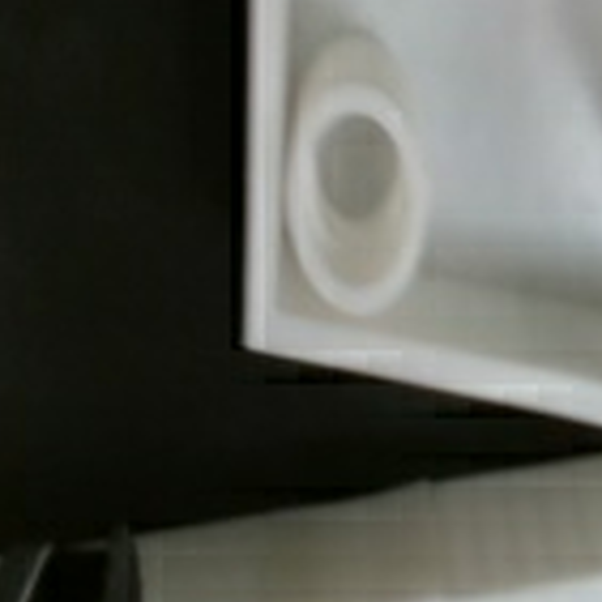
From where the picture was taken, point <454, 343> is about 17.1 cm away.
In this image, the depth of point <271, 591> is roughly 20.3 cm.
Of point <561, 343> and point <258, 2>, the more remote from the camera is point <561, 343>.
